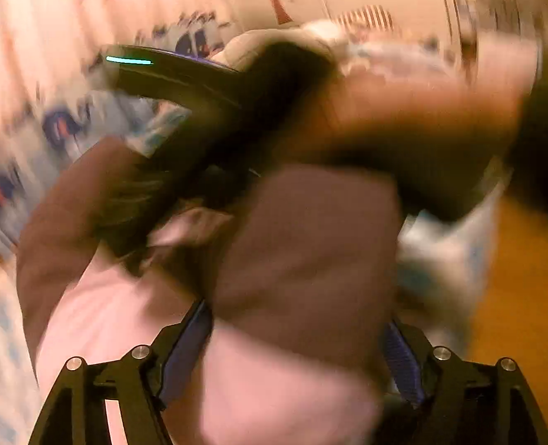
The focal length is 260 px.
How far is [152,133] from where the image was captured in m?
0.749

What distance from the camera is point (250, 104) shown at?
0.100m

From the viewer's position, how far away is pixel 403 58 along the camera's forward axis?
490 mm

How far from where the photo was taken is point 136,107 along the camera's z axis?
3.193 feet

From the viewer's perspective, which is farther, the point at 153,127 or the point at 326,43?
the point at 153,127

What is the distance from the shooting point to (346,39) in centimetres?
40.9

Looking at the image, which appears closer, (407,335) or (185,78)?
(407,335)

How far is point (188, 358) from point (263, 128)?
0.100m

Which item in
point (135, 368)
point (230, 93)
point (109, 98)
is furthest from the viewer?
point (109, 98)

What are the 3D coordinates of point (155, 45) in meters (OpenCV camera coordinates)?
(-0.625, -0.914, 0.983)

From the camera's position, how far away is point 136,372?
0.064 meters

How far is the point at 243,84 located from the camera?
0.099 metres

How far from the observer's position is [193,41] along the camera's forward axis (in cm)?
114.8

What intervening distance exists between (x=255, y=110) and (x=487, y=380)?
0.132 meters

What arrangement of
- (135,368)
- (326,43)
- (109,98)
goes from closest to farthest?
(135,368) < (326,43) < (109,98)

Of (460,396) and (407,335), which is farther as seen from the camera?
(407,335)

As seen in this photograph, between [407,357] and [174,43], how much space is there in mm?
1554

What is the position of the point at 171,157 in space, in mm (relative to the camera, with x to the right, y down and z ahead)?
(-47, -30, 108)

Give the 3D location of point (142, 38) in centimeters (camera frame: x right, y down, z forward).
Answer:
(-66.4, -91.3, 89.7)

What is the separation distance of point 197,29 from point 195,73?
5.030 ft

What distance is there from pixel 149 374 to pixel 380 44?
818mm

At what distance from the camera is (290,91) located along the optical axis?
0.095 metres
